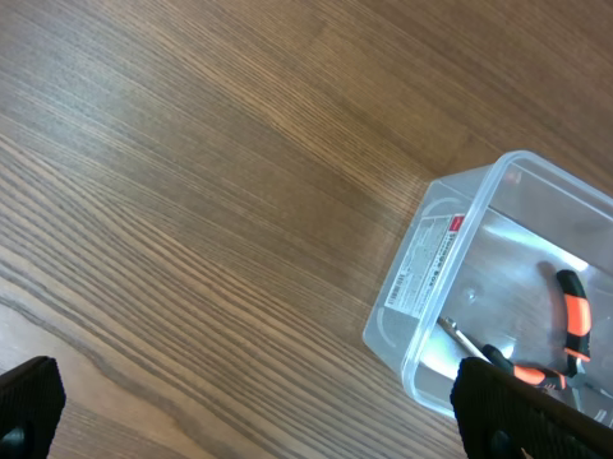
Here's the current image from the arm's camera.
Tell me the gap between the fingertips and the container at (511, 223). 0.372 metres
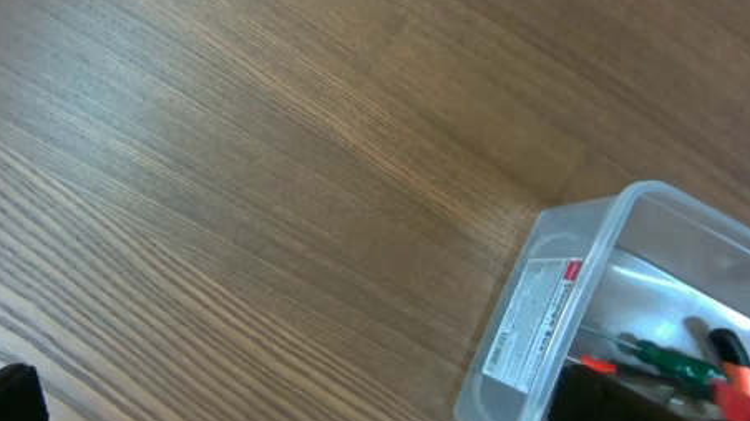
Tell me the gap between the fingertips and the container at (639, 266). 0.377 metres
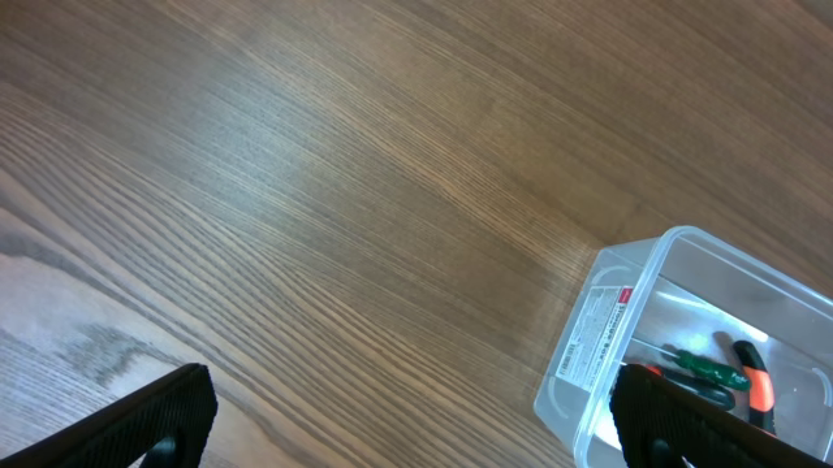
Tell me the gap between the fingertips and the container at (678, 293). 0.379 metres
